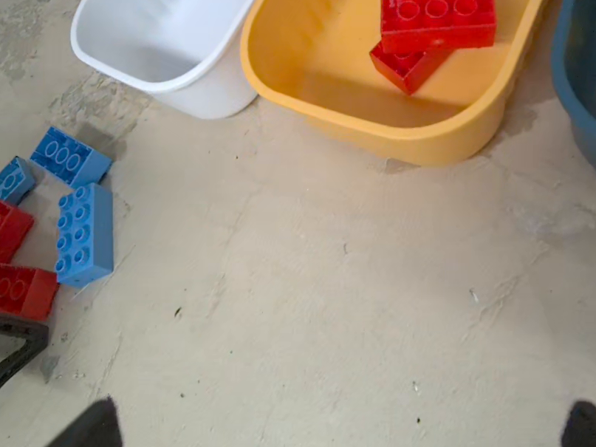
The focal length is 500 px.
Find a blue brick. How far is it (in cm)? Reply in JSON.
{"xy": [86, 207], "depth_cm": 36.3}
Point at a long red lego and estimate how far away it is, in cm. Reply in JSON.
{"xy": [7, 289], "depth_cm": 35.7}
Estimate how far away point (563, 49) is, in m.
0.224
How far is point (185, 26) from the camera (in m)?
0.436
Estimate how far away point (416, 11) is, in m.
0.282
